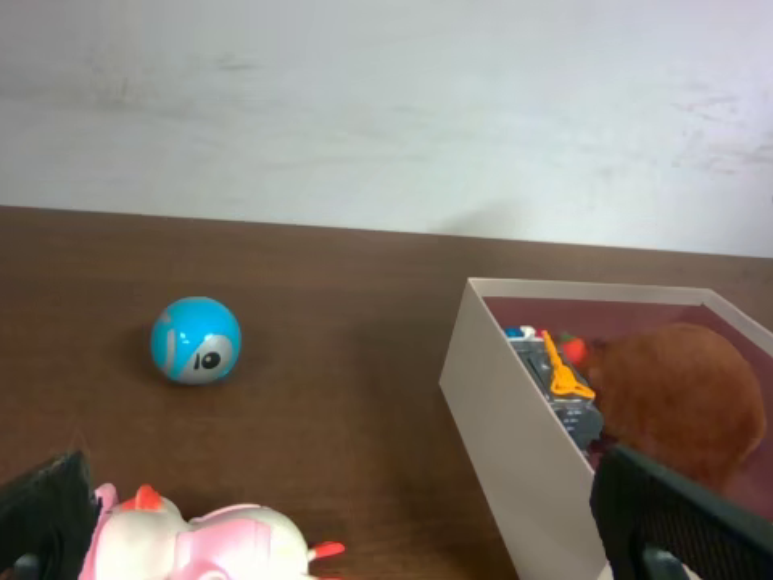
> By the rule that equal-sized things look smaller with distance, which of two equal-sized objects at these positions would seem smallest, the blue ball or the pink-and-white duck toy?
The blue ball
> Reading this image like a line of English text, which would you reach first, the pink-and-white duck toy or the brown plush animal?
The pink-and-white duck toy
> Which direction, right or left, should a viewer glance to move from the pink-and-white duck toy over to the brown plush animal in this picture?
Right
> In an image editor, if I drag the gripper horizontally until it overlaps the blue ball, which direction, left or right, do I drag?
Left
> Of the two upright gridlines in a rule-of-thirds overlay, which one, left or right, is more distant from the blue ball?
Right
